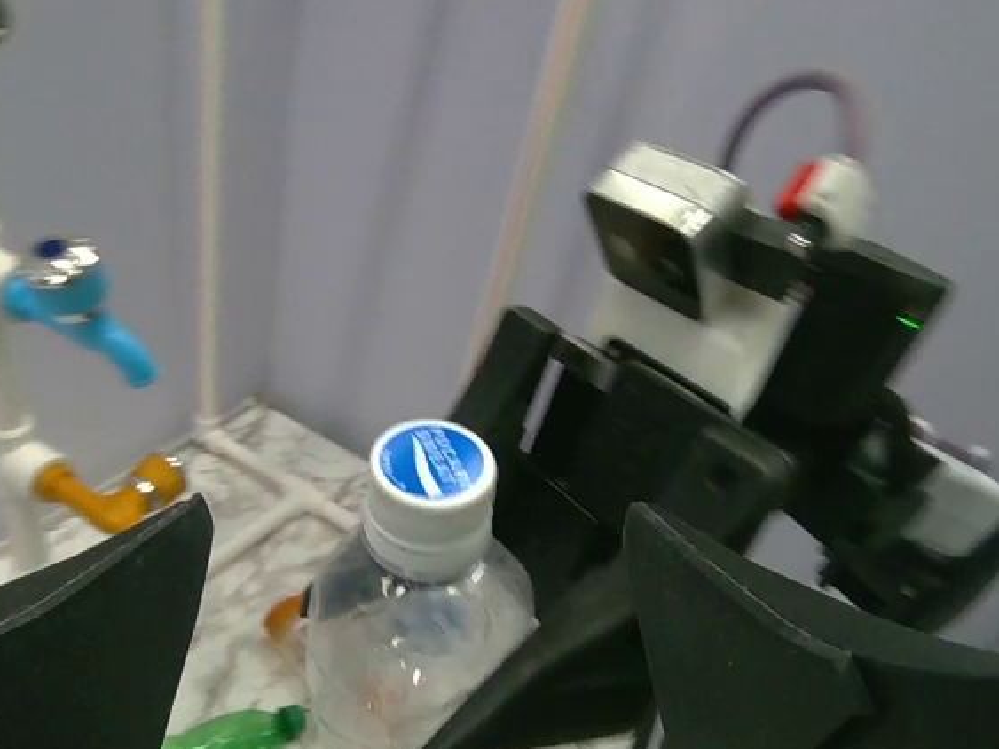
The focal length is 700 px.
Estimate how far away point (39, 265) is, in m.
0.346
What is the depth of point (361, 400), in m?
1.084
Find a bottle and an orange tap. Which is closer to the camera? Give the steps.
Bottle: pixel (419, 606), depth ≈ 17.1 cm
Orange tap: pixel (160, 481), depth ≈ 50.4 cm
Depths: 17.1 < 50.4
Closer: bottle
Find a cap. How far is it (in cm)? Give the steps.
Pixel: (428, 510)
Edges: (421, 581), (436, 422)
Span in the image = sqrt((436 - 421)^2 + (581 - 422)^2) = 160 px
Real span ≈ 3.8 cm
Distance from the camera = focal length * real span / span in the image = 700 * 3.8 / 160 = 16.6 cm
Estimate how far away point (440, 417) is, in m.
1.028
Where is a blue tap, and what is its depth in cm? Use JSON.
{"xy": [61, 291], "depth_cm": 35.2}
